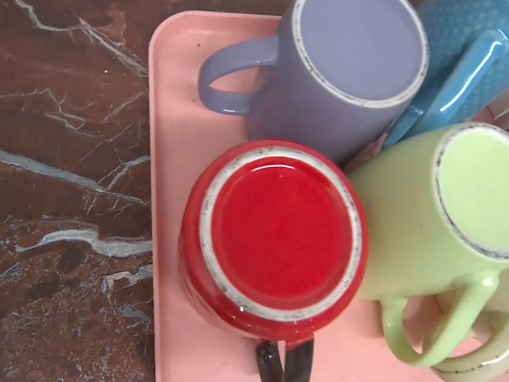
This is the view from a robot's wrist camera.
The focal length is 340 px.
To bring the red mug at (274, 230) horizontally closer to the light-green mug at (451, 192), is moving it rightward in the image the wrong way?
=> no
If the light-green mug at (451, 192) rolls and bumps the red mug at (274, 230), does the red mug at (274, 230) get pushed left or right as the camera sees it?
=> left
